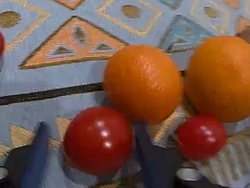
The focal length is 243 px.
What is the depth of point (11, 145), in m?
0.119
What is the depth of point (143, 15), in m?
0.200
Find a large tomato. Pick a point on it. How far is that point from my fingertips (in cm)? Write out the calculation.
Where the fingertips would meet: pixel (89, 132), depth ≈ 13.1 cm
Large tomato: pixel (97, 146), depth ≈ 9.9 cm
Ahead = object depth - fingertip depth = 9.9 - 13.1 = -3.2 cm
Right of the fingertips ≈ 0.3 cm
Down from the fingertips ≈ -0.2 cm
Straight-line distance = √(ahead² + right² + down²) = √((-3.2)² + 0.3² + (-0.2)²) = 3.2 cm
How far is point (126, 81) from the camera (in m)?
0.119
